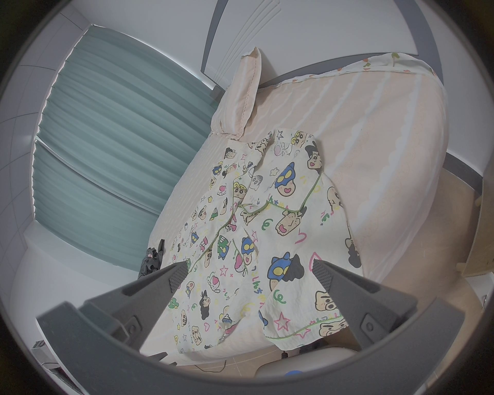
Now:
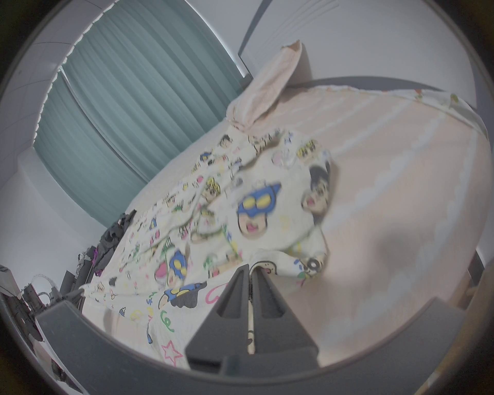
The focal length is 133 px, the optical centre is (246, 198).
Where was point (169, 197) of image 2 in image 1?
[198, 213]
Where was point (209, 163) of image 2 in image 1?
[223, 174]
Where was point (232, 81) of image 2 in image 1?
[203, 97]
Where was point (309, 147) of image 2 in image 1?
[298, 136]
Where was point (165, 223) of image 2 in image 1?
[208, 230]
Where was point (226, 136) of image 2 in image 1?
[228, 149]
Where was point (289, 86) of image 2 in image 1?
[259, 87]
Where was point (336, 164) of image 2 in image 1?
[319, 140]
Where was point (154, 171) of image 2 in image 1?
[161, 202]
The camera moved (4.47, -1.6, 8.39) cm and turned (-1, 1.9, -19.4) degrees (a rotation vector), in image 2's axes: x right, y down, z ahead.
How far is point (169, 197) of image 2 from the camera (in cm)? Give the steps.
Same point in image 1: (198, 213)
Lens distortion: too large to triangulate
Estimated depth ≈ 38.0 cm
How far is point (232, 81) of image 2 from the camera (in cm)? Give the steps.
Same point in image 1: (203, 97)
Lens distortion: too large to triangulate
Estimated depth ≈ 124.4 cm
